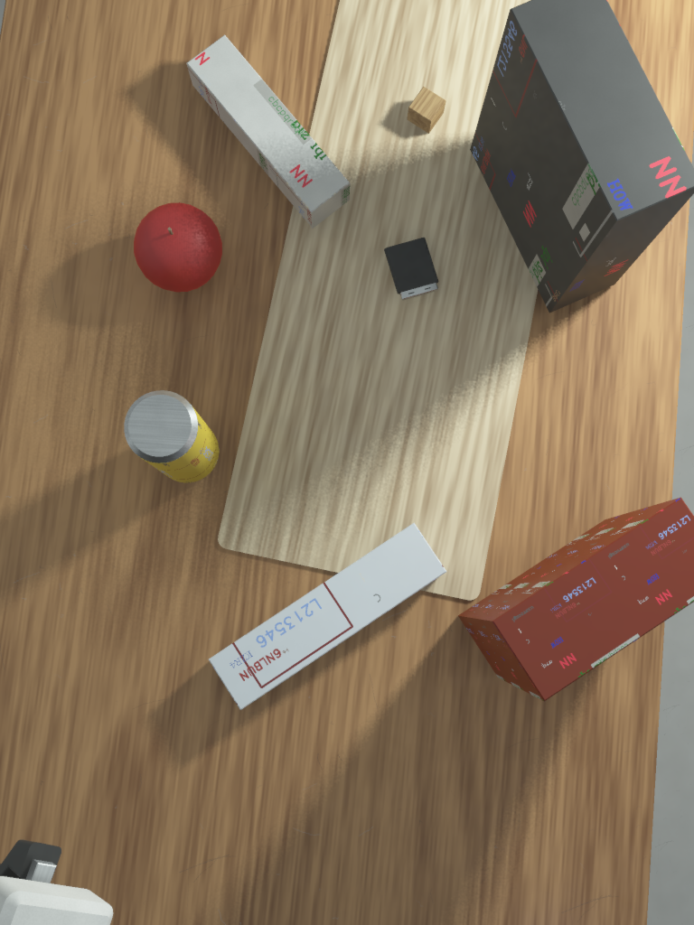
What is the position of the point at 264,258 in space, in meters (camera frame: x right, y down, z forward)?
(-0.072, -0.177, 0.876)

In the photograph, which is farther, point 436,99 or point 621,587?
point 436,99

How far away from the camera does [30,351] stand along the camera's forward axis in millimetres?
865

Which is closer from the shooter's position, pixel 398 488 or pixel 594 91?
pixel 594 91

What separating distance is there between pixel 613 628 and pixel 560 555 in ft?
0.482

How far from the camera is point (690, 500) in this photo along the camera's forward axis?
1.657 metres

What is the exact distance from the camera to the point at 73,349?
865mm

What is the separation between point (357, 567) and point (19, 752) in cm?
31.4

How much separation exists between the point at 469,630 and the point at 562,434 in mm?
184

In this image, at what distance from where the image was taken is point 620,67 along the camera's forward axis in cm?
66.9

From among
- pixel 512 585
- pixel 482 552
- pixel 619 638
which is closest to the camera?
pixel 619 638

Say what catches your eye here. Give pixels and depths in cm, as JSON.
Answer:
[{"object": "plug", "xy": [412, 268], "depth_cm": 86.4}, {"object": "can", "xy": [171, 436], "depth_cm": 72.0}]

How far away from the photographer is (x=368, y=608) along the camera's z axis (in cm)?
80.0

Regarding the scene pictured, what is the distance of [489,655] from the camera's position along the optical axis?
31.03 inches

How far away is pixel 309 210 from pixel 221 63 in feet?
0.490

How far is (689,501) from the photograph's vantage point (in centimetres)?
165.7

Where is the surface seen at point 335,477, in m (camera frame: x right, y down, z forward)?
(-0.009, 0.013, 0.849)

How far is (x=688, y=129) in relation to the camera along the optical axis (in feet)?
2.932
